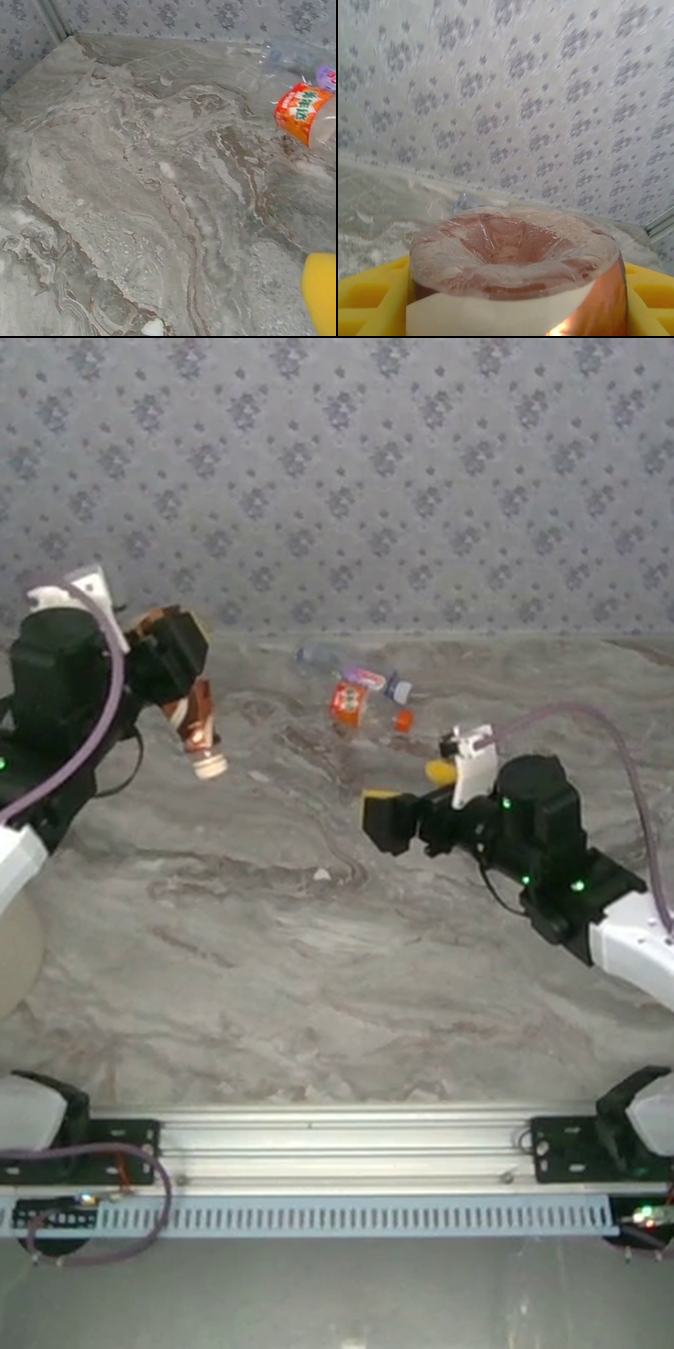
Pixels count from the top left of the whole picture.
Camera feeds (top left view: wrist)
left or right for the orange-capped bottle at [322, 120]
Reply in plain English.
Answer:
Right, judging by the image.
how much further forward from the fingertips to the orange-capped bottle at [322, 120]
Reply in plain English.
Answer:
Roughly 9.4 inches.
